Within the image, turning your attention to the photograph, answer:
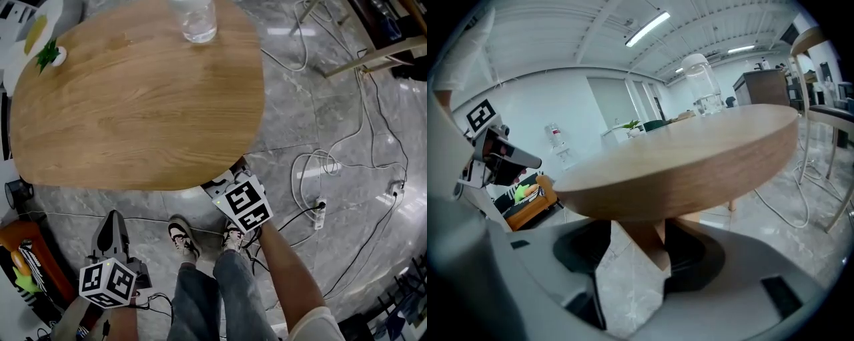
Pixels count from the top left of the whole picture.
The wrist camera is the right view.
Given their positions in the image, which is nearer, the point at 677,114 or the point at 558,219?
the point at 558,219

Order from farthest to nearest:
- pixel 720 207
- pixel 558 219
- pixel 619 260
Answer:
pixel 558 219 → pixel 720 207 → pixel 619 260

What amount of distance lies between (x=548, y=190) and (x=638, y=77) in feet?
15.236

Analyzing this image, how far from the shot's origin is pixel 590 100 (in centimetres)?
200.4

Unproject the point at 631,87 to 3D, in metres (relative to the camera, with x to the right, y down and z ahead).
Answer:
(-0.277, -2.855, 2.967)

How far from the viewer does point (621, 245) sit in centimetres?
44.4

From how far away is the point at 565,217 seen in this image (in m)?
0.901

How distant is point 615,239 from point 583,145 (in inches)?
77.89

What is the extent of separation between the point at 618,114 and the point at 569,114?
4.496 feet

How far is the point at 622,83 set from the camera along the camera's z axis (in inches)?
111.13

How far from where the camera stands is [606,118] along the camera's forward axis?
7.913 feet

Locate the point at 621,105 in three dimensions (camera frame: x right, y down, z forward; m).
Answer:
(-0.551, -1.924, 2.781)

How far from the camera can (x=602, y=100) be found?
233.5 cm

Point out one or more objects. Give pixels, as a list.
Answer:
- tabletop (694, 167)

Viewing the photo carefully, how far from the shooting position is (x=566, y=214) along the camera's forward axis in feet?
3.124

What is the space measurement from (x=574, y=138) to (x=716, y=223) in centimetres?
236.7

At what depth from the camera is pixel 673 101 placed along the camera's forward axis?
483.3 cm

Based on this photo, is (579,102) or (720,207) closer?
(720,207)
